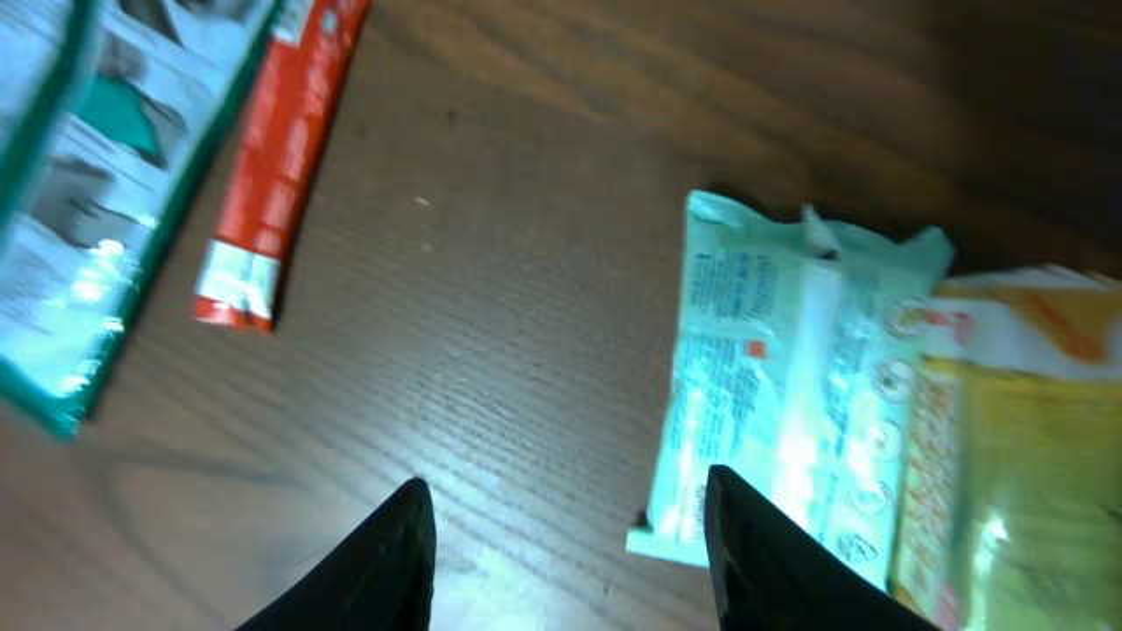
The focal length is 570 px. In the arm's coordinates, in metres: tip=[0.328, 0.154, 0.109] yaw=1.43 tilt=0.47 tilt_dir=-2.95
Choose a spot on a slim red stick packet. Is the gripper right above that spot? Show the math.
Slim red stick packet: at (318, 27)
Spot straight below the gripper: (608, 410)
Error right in the image ≈ -0.113 m
Error up in the image ≈ 0.147 m
Image right, in the arm's axes = (cos(yaw), sin(yaw)) = (cos(1.43), sin(1.43)) = (0.140, 0.990)
Image up, in the arm's axes = (-sin(yaw), cos(yaw)) = (-0.990, 0.140)
Move = error right × image right + error up × image up = -0.113 × (0.140, 0.990) + 0.147 × (-0.990, 0.140) = (-0.161, -0.091) m
Target = tip + move = (0.328, 0.154) + (-0.161, -0.091) = (0.167, 0.063) m
Distance to move = √((-0.161)² + (-0.091)²) = 0.185 m
Lined up (within 0.02 m)? 0.185 ≥ 0.02, so no
